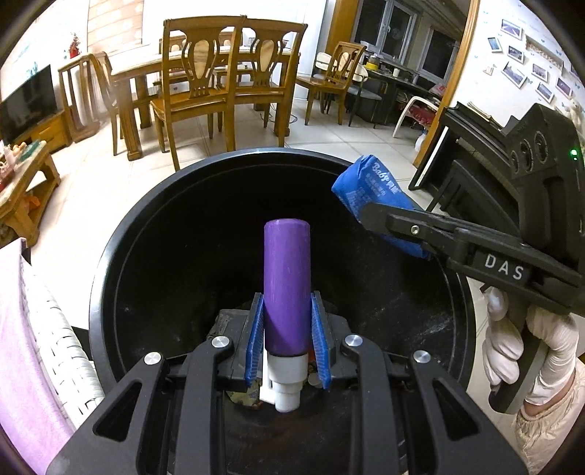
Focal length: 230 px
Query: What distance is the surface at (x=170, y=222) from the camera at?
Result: 16.0 cm
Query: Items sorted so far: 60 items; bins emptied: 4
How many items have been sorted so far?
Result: 60 items
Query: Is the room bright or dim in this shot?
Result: Bright and well lit
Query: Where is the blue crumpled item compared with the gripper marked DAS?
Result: It is held at the tip of the gripper marked DAS.
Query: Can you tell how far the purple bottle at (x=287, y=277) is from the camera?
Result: 11.2 cm
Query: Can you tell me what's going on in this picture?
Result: A gripper holds a purple and white object over a round black bin in a home with wooden furniture, while a gloved hand holds another gripper marked DAS with a crumpled blue item.
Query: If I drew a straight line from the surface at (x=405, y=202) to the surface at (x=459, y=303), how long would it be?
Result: 8.9 cm
